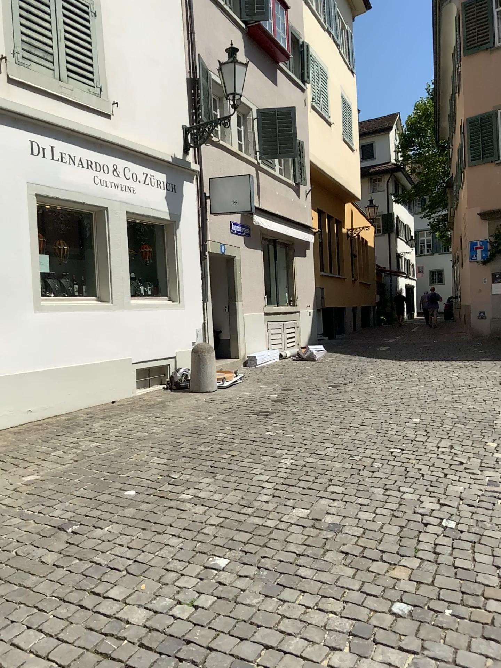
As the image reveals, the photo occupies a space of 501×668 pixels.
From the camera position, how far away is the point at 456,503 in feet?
11.9

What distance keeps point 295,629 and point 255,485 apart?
1.76 m

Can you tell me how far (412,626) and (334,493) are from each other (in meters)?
1.51

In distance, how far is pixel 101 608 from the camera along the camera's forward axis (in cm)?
252

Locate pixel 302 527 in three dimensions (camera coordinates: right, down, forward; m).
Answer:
(0.31, 1.16, 3.32)

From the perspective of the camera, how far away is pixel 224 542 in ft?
10.3

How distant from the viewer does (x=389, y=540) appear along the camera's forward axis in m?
3.12

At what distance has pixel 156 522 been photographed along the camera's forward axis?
3.45 meters

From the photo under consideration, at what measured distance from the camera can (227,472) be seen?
445 cm

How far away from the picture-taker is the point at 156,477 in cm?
437

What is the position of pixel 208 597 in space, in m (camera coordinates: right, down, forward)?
(-0.20, 1.23, 2.58)

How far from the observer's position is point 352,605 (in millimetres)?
2502

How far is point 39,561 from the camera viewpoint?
2986mm

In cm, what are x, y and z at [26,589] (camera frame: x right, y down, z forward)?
(-110, 125, 271)
